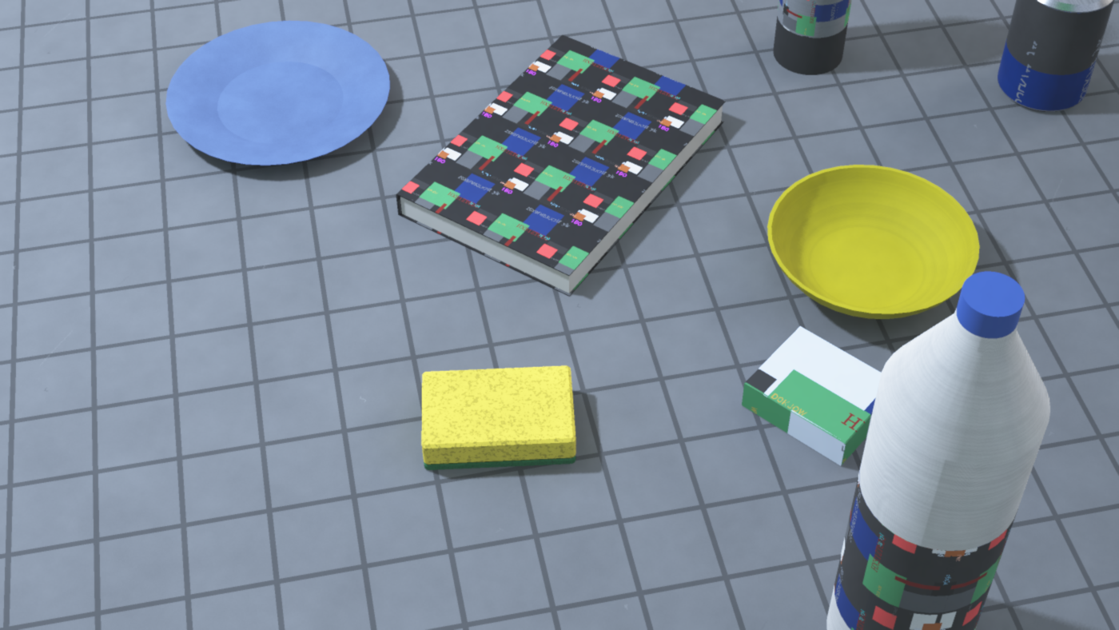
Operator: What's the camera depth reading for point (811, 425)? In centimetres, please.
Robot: around 109.0 centimeters
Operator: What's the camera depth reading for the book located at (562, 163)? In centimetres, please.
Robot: around 126.7 centimeters
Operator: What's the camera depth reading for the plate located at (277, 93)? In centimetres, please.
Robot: around 135.6 centimeters
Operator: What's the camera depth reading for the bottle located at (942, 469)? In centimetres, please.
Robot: around 81.6 centimeters
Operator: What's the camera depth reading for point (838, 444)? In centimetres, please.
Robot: around 108.2 centimeters
